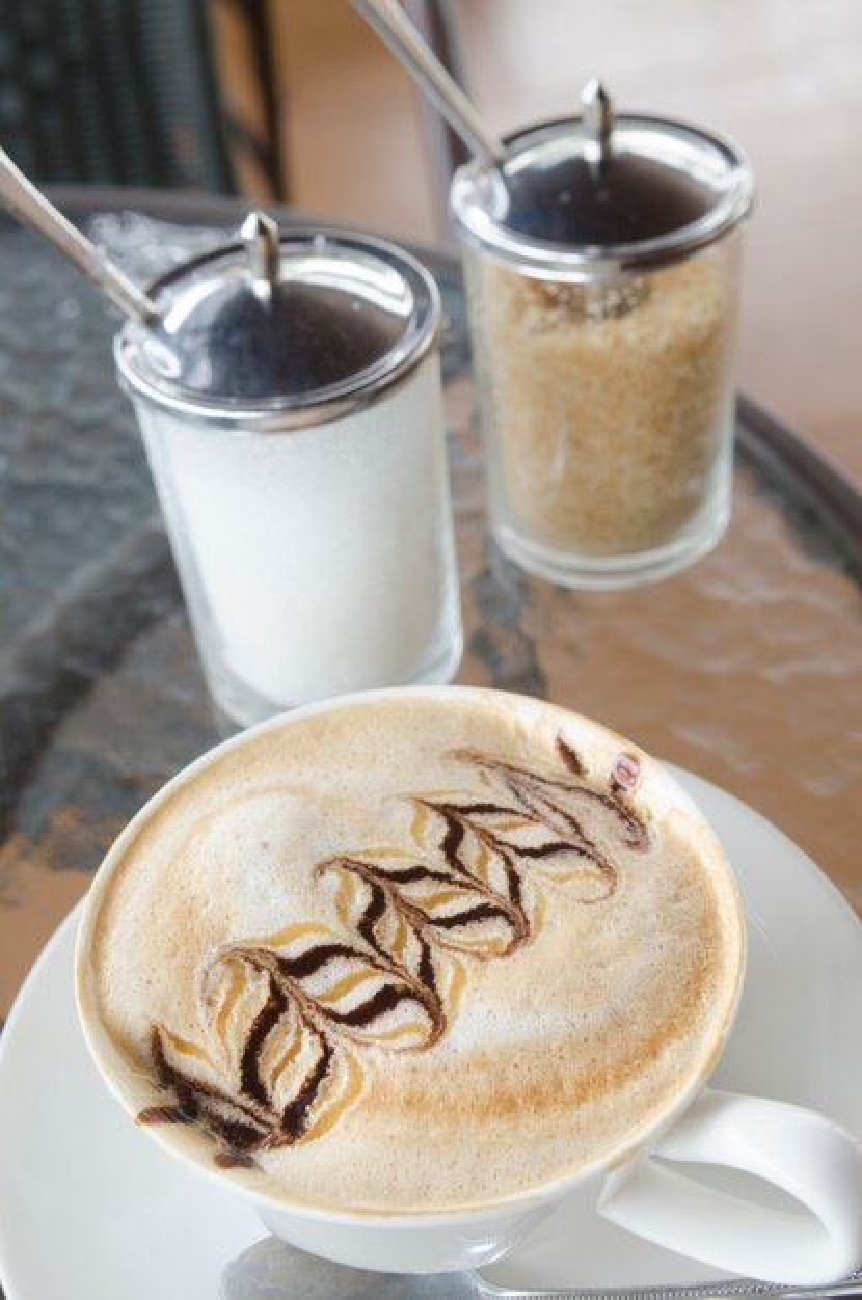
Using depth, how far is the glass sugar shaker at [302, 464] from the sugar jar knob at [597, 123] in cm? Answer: Around 10.3 centimeters
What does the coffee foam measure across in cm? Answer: Around 9.1 centimeters
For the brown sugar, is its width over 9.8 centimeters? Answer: No
